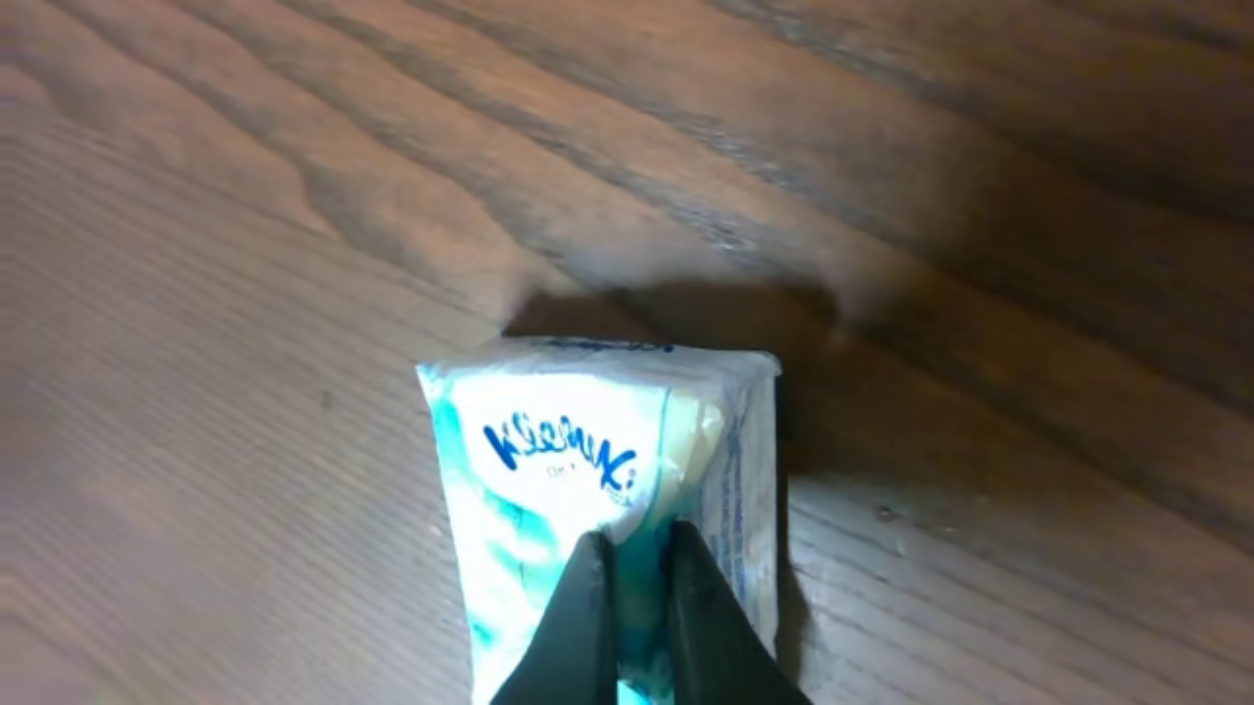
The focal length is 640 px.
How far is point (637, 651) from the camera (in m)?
0.065
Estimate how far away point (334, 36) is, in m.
0.118
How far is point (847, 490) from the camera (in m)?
0.102
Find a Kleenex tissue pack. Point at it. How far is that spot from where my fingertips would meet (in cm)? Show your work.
Where the fingertips would meet: pixel (619, 583), depth ≈ 9.5 cm
Kleenex tissue pack: pixel (608, 437), depth ≈ 8.4 cm
Ahead = object depth - fingertip depth = 8.4 - 9.5 = -1.1 cm
Right of the fingertips ≈ -0.2 cm
Down from the fingertips ≈ -2.3 cm
Total distance = √(ahead² + right² + down²) = √((-1.1)² + (-0.2)² + (-2.3)²) = 2.6 cm
